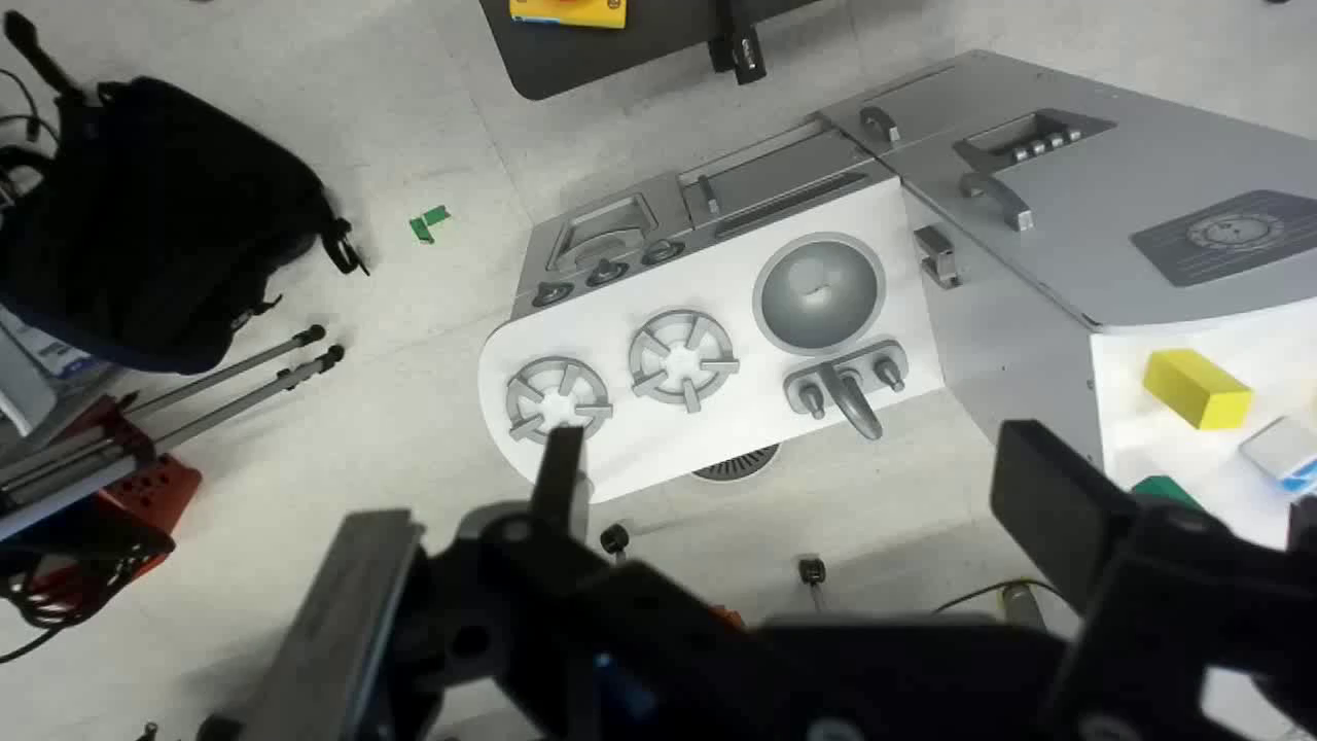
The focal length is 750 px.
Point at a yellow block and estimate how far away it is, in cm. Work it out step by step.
Pixel: (1186, 382)
Opposite edges: (1180, 414), (1214, 364)
Apparent span = √((1214 - 1180)² + (414 - 364)²) = 60 px
Real span ≈ 4.2 cm
Depth = focal length × real span / apparent span = 750 × 4.2 / 60 = 52.5 cm
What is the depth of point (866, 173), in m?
0.933
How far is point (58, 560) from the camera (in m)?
1.475
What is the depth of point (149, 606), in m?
1.820
